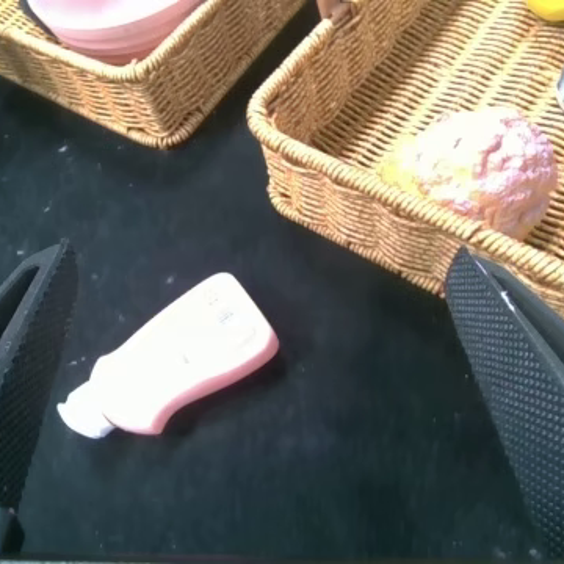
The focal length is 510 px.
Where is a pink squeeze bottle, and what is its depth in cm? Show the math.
Location: (188, 353)
Endpoints: (78, 433), (256, 306)
Size in pixels = √((256 − 78)² + (433 − 306)²) = 219 px
Real size ≈ 11.1 cm
Distance from the camera = focal length × real size / size in pixels = 510 × 11.1 / 219 = 25.8 cm
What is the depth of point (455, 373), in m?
0.243
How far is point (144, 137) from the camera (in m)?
0.363
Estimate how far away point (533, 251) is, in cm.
19.3
